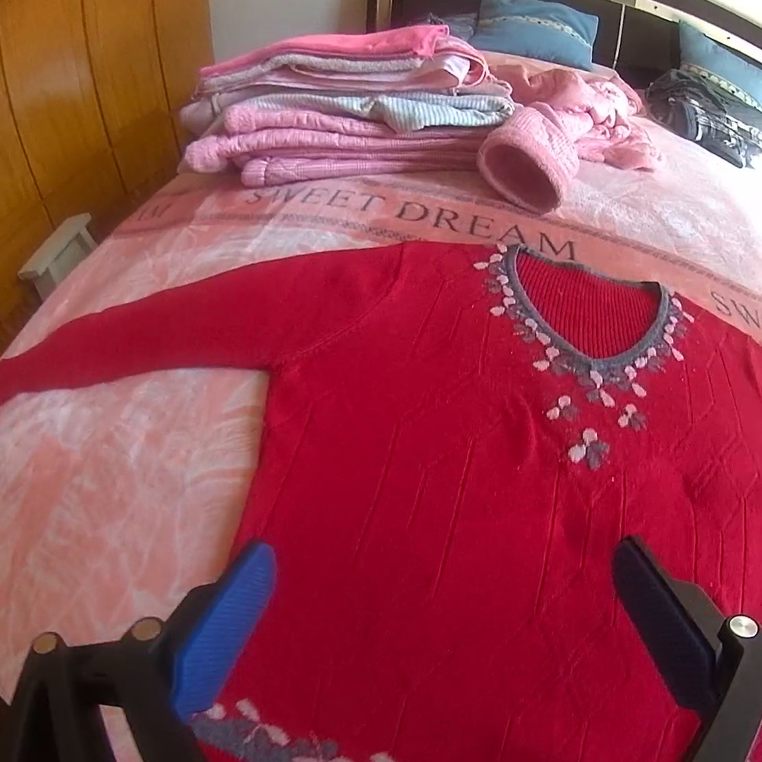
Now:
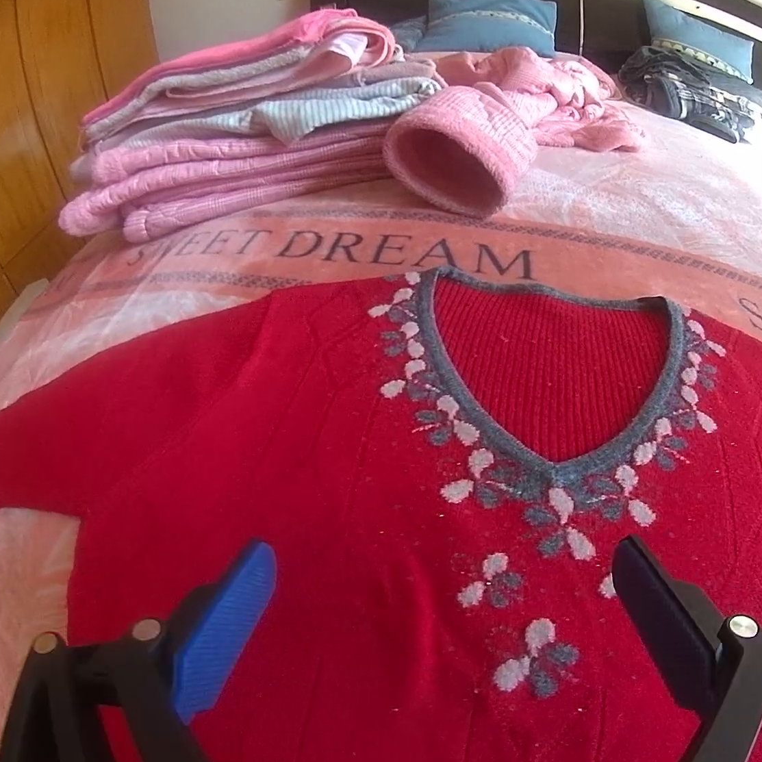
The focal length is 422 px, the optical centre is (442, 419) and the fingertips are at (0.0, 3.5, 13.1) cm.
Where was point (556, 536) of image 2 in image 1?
[594, 392]
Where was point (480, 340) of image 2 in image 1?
[546, 291]
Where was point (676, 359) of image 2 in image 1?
[662, 318]
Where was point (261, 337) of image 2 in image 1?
[402, 269]
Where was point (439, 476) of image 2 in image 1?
[531, 357]
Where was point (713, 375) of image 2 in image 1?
[684, 331]
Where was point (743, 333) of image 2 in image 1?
[708, 311]
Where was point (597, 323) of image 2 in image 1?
[615, 292]
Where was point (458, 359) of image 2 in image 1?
[534, 300]
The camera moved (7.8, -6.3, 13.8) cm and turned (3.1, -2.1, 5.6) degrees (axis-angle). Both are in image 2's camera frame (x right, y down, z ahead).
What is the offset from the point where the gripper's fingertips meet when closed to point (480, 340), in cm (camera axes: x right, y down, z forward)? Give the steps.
Match in image 1: (546, 291)
Lens distortion: too large to triangulate
Depth by eye ≈ 24.0 cm
Right of the camera = (x - centre x) × depth / focal length = (480 - 442) × 24.0 / 422 = 2.2 cm
Down from the camera = (y - centre y) × depth / focal length = (340 - 419) × 24.0 / 422 = -4.5 cm
Offset = (right, down, depth) - fingertips = (2.2, -4.5, 24.0) - (0.0, 3.5, 13.1) = (2.2, -8.0, 10.9) cm
Would the fingertips close on that exact spot? no
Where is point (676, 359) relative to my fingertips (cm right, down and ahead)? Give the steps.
Match in image 1: (662, 318)
Lens distortion: too large to triangulate
Depth by eye ≈ 21.6 cm
Right of the camera ≈ 13.6 cm
Down from the camera ≈ -3.5 cm
Offset = (right, down, depth) - fingertips = (13.6, -3.5, 21.6) - (0.0, 3.5, 13.1) = (13.6, -7.0, 8.5) cm
Would the fingertips close on that exact spot? no
